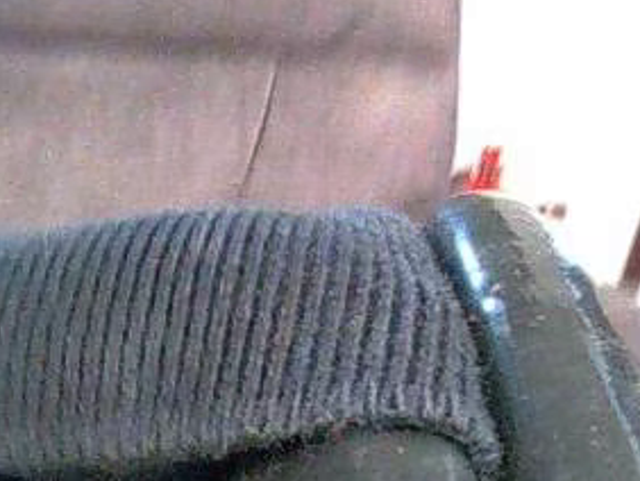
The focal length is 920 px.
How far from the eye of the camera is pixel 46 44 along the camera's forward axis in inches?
36.43

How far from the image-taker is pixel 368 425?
0.060 meters

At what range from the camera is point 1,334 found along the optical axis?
0.232 ft

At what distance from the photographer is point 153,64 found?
0.966 m

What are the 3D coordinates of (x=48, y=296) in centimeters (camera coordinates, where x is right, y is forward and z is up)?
(-2.1, 7.0, -0.4)

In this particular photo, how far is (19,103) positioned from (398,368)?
35.76 inches

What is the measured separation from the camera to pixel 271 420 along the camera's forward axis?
0.198 feet

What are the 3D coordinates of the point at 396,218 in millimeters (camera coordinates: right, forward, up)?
(6, 80, 2)

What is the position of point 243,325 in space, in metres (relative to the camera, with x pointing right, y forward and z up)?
(-0.005, 0.064, -0.006)

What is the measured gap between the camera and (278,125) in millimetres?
1014

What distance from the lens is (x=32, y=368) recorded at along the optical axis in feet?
0.224

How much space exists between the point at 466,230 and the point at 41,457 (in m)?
0.040

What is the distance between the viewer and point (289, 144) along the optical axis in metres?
1.018

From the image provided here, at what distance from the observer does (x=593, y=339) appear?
0.069 metres
